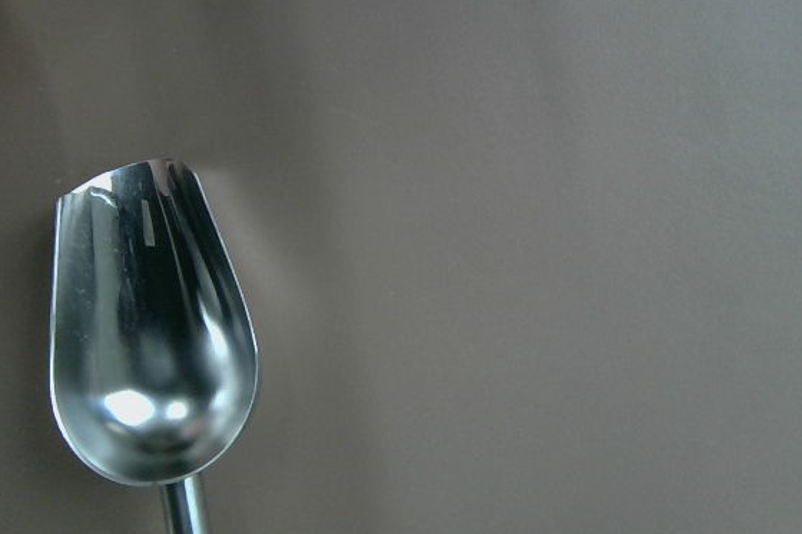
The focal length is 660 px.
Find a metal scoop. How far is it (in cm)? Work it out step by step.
Position in the image: (152, 354)
Endpoints: (153, 161), (153, 483)
Span in pixels = 483 - 161 = 322 px
Real span ≈ 14.9 cm
Depth = focal length * real span / span in pixels = 660 * 14.9 / 322 = 30.5 cm
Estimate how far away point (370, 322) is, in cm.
33.1
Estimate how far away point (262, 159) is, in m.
0.329
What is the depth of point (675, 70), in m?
0.318
